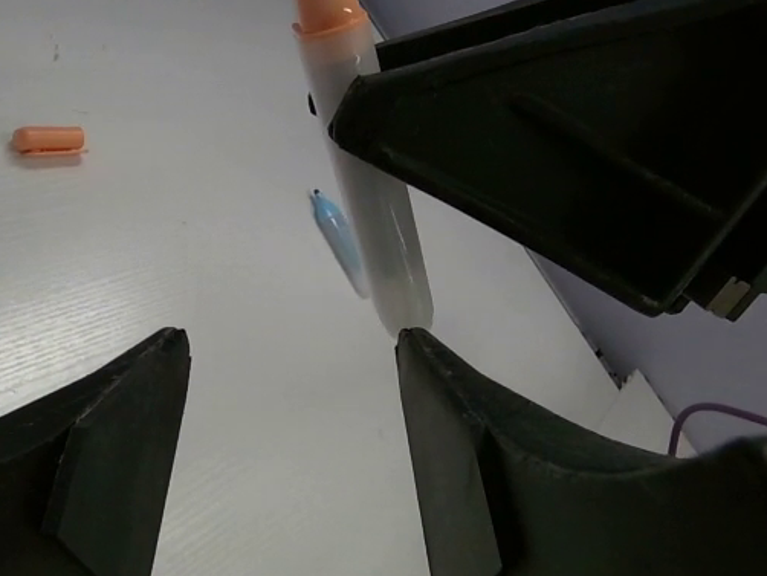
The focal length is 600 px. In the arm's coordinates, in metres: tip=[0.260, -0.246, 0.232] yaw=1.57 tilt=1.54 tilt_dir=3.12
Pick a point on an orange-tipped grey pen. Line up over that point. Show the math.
Orange-tipped grey pen: at (332, 28)
Spot straight below the gripper: (56, 529)
Offset right in the image ≈ -0.029 m, ignoring height (the point only appears right of the landing spot because of the viewpoint)
Offset up in the image ≈ 0.027 m
Image right, in the arm's axes = (cos(yaw), sin(yaw)) = (cos(1.57), sin(1.57)) = (0.001, 1.000)
Image up, in the arm's axes = (-sin(yaw), cos(yaw)) = (-1.000, 0.001)
Move = offset right × image right + offset up × image up = -0.029 × (0.001, 1.000) + 0.027 × (-1.000, 0.001) = (-0.027, -0.029) m
Goal = tip + move = (0.260, -0.246) + (-0.027, -0.029) = (0.233, -0.275) m
Distance to move = √((-0.027)² + (-0.029)²) = 0.040 m
Lined up before the move (within 0.02 m)? 0.040 ≥ 0.02, so no
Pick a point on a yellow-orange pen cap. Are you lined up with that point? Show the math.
Yellow-orange pen cap: at (29, 141)
Spot straight below the gripper: (56, 529)
Offset right in the image ≈ -0.077 m
Offset up in the image ≈ 0.216 m
Image right, in the arm's axes = (cos(yaw), sin(yaw)) = (cos(1.57), sin(1.57)) = (0.001, 1.000)
Image up, in the arm's axes = (-sin(yaw), cos(yaw)) = (-1.000, 0.001)
Move = offset right × image right + offset up × image up = -0.077 × (0.001, 1.000) + 0.216 × (-1.000, 0.001) = (-0.216, -0.077) m
Goal = tip + move = (0.260, -0.246) + (-0.216, -0.077) = (0.044, -0.323) m
Distance to move = √((-0.216)² + (-0.077)²) = 0.229 m
Lined up (within 0.02 m)? 0.229 ≥ 0.02, so no
